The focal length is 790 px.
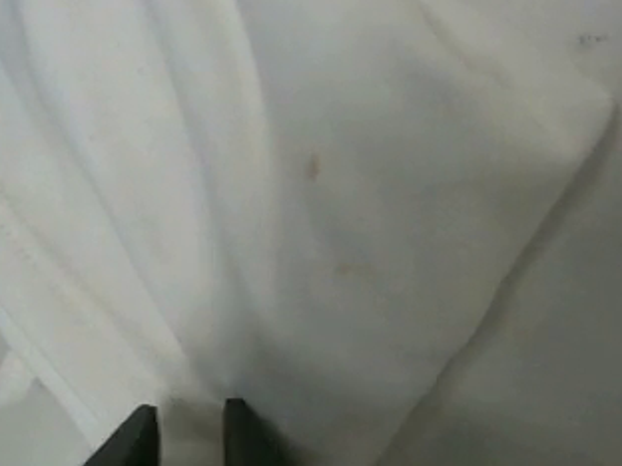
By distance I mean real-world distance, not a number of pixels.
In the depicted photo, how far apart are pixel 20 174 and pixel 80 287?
3.6 centimetres

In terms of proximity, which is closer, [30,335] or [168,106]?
[168,106]

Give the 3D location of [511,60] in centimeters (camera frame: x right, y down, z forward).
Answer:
(2.6, -2.3, 11.2)

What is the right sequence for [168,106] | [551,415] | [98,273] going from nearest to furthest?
[551,415], [168,106], [98,273]

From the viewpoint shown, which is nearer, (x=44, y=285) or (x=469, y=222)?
(x=469, y=222)

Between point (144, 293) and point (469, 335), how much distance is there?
2.92 inches

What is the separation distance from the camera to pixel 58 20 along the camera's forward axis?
16.9cm

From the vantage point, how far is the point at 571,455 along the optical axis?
0.361ft

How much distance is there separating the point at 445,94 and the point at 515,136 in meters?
0.01

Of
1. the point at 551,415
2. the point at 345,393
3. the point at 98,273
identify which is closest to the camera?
the point at 551,415

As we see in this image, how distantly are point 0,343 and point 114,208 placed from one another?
0.260ft

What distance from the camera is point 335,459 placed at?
134mm

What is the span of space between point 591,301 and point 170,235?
0.265 feet

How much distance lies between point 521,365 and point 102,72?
0.335ft

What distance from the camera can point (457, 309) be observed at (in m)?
0.12

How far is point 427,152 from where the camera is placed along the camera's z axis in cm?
12.1

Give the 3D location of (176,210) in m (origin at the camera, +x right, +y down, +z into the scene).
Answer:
(-0.027, -0.004, 0.154)

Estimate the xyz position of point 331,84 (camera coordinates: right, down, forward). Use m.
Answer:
(0.003, -0.023, 0.127)

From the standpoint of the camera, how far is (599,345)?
0.11 meters

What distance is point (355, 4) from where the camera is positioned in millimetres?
124

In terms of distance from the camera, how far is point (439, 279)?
0.397ft

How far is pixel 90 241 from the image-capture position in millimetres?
176

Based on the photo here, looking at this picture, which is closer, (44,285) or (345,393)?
(345,393)
